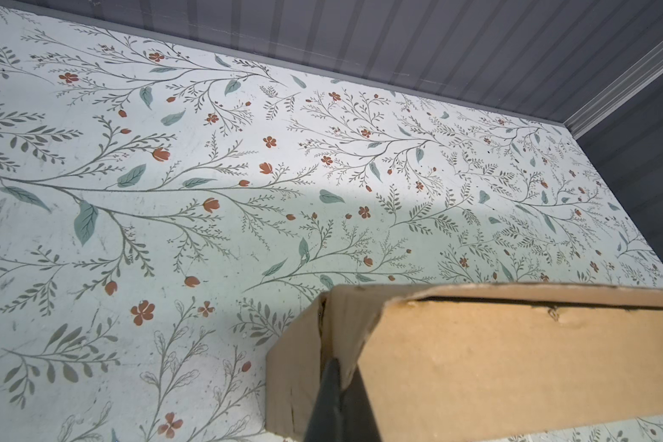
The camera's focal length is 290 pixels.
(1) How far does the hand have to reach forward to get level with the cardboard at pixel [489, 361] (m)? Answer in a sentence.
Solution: The cardboard at pixel [489, 361] lies ahead of the gripper tips, along the gripper axis, by 0.02 m.
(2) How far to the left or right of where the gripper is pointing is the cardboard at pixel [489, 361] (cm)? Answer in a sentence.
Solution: Compared with the fingertips, the cardboard at pixel [489, 361] sits off to the side by 6 cm to the right.
